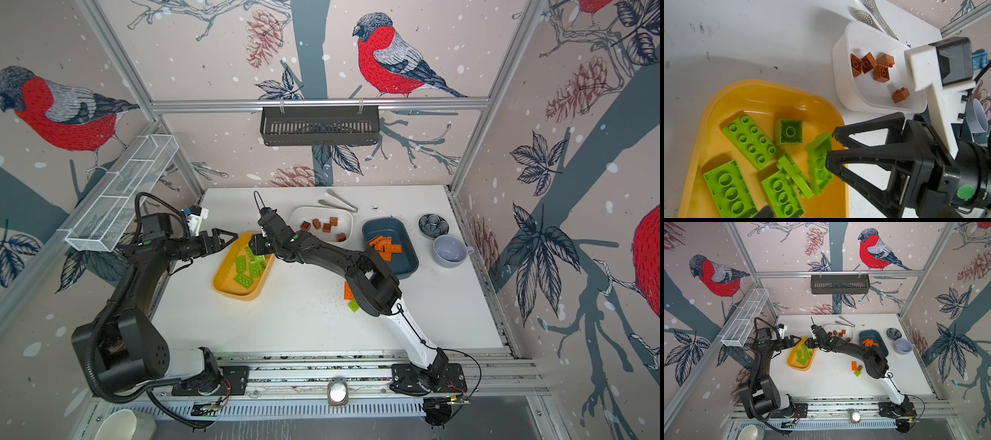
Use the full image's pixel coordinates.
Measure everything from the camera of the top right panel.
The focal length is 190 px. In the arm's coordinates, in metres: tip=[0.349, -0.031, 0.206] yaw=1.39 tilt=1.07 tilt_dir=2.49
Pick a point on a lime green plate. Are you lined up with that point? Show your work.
Lime green plate: at (819, 166)
Going straight down, the gripper lands at: (753, 206)
Gap right in the image ≈ 0.049 m
Gap up in the image ≈ 0.040 m
Image right, in the arm's axes = (cos(yaw), sin(yaw)) = (cos(1.39), sin(1.39)) = (0.180, 0.984)
Image up, in the arm's axes = (-sin(yaw), cos(yaw)) = (-0.984, 0.180)
Move = gap right × image right + gap up × image up = 0.049 × (0.180, 0.984) + 0.040 × (-0.984, 0.180) = (-0.031, 0.055) m
Goal = tip + move = (0.349, -0.031) + (-0.031, 0.055) = (0.318, 0.024) m
Distance to move = √((-0.031)² + 0.055²) = 0.063 m
Lined up (within 0.02 m)? 0.063 ≥ 0.02, so no
